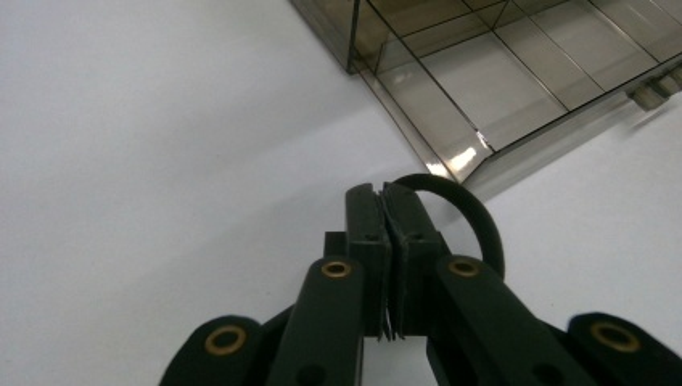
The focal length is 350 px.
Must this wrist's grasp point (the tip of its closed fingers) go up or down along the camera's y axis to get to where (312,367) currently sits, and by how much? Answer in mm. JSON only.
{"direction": "down", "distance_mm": 16}

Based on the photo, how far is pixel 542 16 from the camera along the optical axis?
0.635ft

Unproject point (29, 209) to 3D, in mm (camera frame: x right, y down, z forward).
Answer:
(-110, 6, 122)

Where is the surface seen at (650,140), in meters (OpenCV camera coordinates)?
(0.143, -0.024, 0.160)

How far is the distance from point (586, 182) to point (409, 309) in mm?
118

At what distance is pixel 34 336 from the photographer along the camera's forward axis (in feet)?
0.34

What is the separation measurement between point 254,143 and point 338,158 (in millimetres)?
34

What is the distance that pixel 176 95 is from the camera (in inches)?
5.84

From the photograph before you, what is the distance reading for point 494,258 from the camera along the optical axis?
96 mm

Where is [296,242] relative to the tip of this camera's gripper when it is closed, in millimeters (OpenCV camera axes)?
(-25, 10, 11)

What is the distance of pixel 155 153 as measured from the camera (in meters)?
0.14

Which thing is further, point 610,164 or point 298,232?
point 610,164

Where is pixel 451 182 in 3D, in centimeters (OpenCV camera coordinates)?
(3.2, -0.3, 10.2)

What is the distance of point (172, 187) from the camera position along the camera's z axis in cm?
12.9

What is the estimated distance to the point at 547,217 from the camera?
0.14 meters

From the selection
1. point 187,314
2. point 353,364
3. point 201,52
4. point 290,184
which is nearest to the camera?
point 353,364

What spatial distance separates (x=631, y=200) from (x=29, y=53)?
0.27 metres

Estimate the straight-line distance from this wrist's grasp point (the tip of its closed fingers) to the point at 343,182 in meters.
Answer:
0.03

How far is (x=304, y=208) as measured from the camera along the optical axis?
130 millimetres

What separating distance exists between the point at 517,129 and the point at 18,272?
0.20 m

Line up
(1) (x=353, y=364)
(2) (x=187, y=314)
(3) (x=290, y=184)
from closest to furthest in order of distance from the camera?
(1) (x=353, y=364) → (2) (x=187, y=314) → (3) (x=290, y=184)

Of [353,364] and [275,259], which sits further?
[275,259]

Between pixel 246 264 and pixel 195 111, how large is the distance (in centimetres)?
7.0

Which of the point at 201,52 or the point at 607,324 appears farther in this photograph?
the point at 201,52

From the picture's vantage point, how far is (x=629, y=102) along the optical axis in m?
0.17

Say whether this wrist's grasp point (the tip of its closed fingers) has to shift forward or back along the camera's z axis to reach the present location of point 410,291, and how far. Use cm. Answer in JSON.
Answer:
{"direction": "back", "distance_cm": 4.0}

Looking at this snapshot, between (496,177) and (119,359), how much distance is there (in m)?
0.15
